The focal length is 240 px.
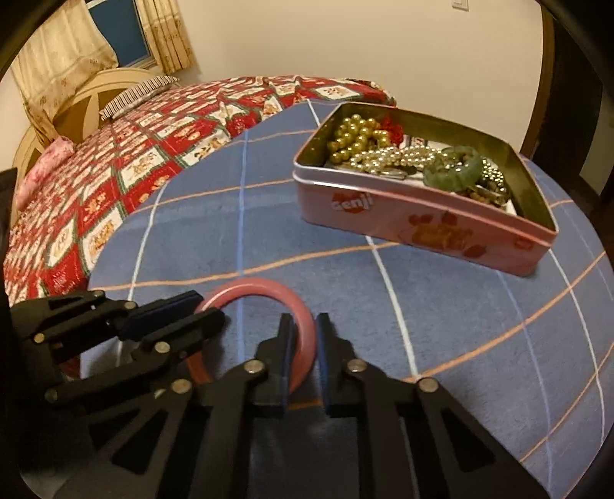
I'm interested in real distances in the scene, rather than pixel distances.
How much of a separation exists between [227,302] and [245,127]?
0.284m

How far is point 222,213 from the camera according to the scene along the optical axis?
0.187m

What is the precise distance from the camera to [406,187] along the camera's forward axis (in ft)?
0.393

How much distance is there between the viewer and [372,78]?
105.7 centimetres

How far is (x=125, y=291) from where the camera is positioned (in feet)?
0.486

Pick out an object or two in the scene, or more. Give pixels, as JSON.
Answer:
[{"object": "ring", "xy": [261, 286]}, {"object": "curtained window", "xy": [118, 32]}, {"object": "green bangle", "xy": [454, 172]}, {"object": "pale pearl strand", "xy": [399, 157]}]

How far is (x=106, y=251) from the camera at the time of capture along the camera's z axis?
0.177 metres

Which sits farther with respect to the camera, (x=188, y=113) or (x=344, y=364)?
(x=188, y=113)

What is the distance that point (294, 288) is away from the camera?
0.469 feet

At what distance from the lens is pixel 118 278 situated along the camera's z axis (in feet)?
0.511

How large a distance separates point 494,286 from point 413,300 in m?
0.068

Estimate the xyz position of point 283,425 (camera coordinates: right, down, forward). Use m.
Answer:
(-0.009, 0.083, 0.098)

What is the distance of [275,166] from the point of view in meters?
0.218

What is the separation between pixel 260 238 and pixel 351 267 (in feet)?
0.225

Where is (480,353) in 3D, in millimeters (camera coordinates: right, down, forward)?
(106, 54, 100)

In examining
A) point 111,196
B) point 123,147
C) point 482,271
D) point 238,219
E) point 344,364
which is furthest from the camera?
point 123,147

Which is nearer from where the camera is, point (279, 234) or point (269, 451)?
point (269, 451)

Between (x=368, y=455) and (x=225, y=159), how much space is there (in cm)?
27.1
